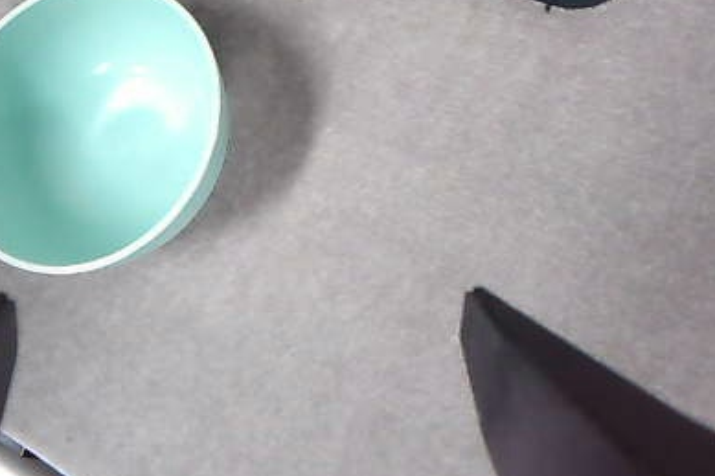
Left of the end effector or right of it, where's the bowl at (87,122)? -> Left.
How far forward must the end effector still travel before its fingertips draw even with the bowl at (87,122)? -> Around 24.4cm to go.
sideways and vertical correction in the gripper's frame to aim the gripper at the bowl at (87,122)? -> Go 6.9cm left and 6.5cm down.
